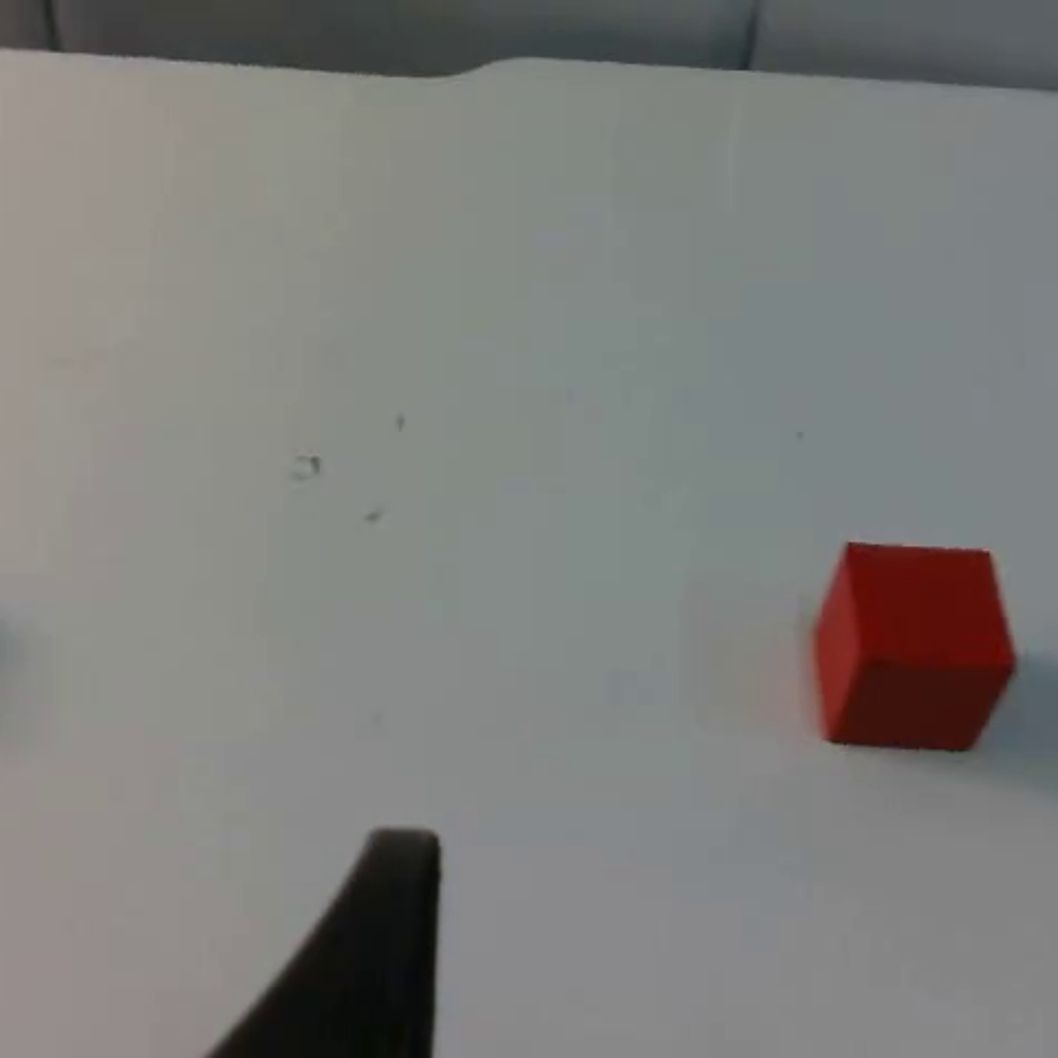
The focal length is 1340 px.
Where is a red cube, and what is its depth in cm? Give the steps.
Location: (915, 644)
Edge pixels: (909, 748), (919, 548)
Size in pixels = √((919 − 909)² + (748 − 548)²) = 200 px
True size ≈ 6.9 cm
Depth = focal length × true size ÷ size in pixels = 1340 × 6.9 ÷ 200 = 46.2 cm
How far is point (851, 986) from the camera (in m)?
0.409
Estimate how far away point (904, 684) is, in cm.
43.7
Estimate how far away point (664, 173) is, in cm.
69.5
